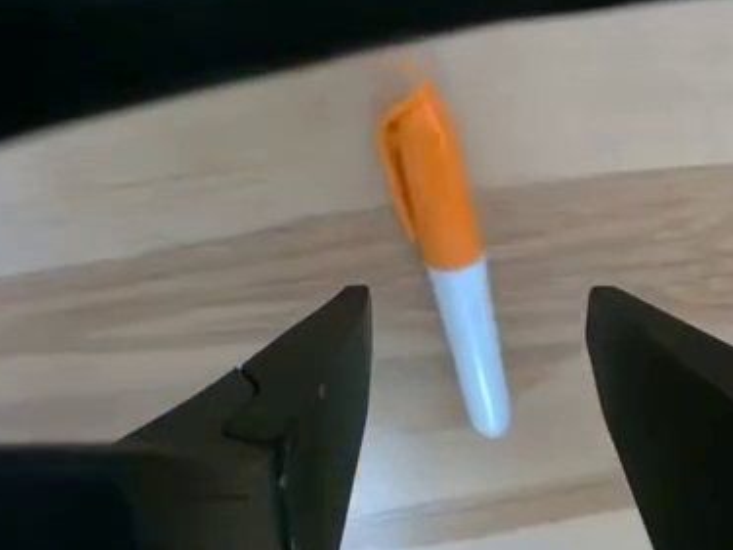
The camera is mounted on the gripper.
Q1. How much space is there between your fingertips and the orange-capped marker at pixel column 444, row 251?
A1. It measures 23 mm.

